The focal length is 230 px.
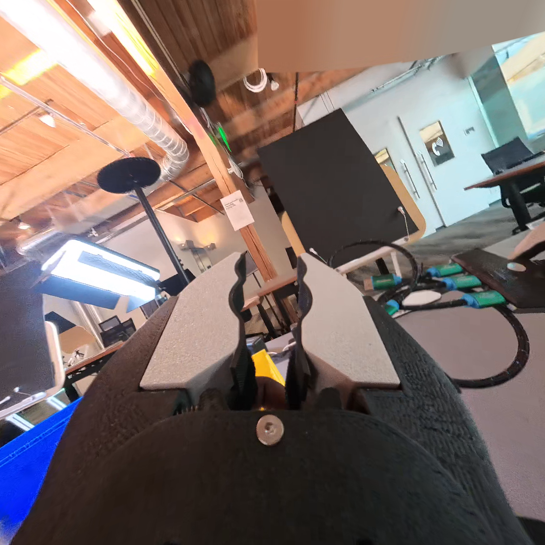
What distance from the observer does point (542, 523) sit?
15.9cm

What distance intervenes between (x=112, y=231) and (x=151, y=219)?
3.98 m

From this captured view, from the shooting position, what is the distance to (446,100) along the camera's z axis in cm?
437.8

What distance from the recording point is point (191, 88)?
2507 millimetres

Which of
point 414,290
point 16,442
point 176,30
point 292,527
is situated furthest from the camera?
point 176,30

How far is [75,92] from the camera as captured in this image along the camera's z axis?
2.41 meters

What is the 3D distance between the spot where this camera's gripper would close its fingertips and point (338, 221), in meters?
0.53

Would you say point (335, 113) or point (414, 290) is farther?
point (335, 113)

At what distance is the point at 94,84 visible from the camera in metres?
1.65

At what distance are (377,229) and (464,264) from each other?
1.203 ft

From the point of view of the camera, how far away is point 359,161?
0.65 metres

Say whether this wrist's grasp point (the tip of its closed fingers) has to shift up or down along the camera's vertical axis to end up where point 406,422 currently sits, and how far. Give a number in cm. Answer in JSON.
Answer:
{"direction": "down", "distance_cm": 4.5}

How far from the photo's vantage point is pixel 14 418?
2.390 ft

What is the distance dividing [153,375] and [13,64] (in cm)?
292.9

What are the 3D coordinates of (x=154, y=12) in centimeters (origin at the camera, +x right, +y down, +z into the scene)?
(-108.3, -238.6, 209.9)

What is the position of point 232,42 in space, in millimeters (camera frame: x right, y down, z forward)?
(-475, -2722, 2702)

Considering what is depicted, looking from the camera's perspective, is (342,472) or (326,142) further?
(326,142)

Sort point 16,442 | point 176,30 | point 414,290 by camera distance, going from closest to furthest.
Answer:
point 414,290 < point 16,442 < point 176,30

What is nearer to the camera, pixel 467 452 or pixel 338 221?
pixel 467 452

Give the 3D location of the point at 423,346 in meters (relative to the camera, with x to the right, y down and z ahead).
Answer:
(0.277, 0.135, 0.418)

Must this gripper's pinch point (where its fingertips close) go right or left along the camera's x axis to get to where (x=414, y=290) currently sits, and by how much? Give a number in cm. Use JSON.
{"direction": "right", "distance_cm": 15.3}

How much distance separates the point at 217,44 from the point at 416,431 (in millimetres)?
3786

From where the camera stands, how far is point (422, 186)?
454.8 cm

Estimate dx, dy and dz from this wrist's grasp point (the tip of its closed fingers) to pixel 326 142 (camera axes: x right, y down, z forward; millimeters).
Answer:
(159, -375, 533)

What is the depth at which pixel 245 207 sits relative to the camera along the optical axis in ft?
9.39

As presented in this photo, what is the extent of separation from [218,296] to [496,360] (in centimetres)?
42.0

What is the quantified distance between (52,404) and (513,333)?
1176mm
